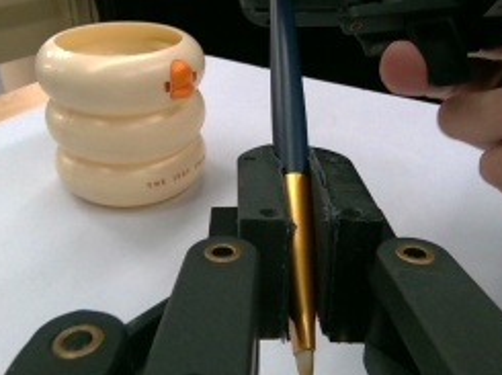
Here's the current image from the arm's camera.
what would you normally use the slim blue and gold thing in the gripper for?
it looks like a paintbrush, so it'd normally be used for painting.
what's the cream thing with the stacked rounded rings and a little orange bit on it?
it looks like a cream cup or pot made of three chunky rings.
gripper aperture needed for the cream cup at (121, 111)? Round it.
roughly 4 in
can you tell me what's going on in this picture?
a black gripper is holding a slim dark blue and gold brush over a white surface, with a ringed cream container behind it and someone's fingers at the right.
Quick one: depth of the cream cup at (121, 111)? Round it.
roughly 10 in
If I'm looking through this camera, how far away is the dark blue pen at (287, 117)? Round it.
roughly 4 in
